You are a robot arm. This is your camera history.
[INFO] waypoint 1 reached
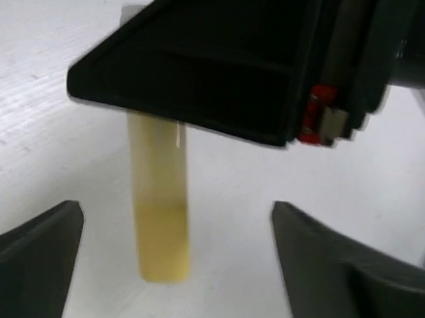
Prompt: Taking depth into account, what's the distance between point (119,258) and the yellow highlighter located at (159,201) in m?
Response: Around 0.109m.

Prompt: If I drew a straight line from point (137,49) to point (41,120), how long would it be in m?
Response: Around 0.140m.

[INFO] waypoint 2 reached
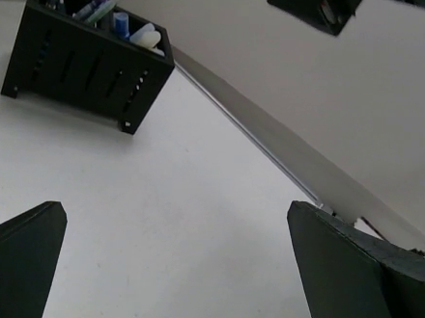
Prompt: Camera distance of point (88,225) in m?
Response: Around 0.415m.

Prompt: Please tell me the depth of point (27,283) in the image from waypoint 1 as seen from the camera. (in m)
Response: Around 0.096m.

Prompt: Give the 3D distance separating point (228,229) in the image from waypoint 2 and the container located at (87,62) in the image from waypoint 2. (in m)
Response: Around 0.297m.

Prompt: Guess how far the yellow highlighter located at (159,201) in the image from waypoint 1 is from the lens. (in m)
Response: Around 0.156m.

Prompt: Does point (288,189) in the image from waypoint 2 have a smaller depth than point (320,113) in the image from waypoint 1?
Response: No.

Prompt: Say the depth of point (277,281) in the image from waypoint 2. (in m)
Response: Around 0.526m.

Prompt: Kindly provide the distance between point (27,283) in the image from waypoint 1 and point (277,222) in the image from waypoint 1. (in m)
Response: Around 0.086m.

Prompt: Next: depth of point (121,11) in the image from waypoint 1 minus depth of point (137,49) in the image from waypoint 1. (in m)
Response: Around 0.162m.

